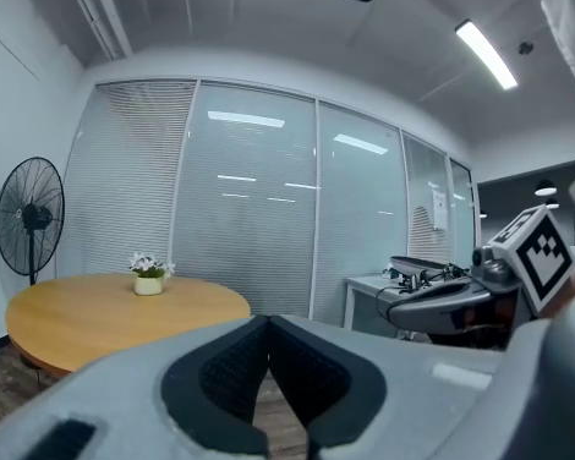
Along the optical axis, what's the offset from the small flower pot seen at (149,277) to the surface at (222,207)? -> 0.59 metres
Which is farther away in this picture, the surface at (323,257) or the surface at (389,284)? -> The surface at (323,257)
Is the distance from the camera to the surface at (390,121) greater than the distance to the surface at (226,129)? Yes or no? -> Yes
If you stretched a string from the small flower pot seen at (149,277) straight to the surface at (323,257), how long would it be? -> 1.23 metres
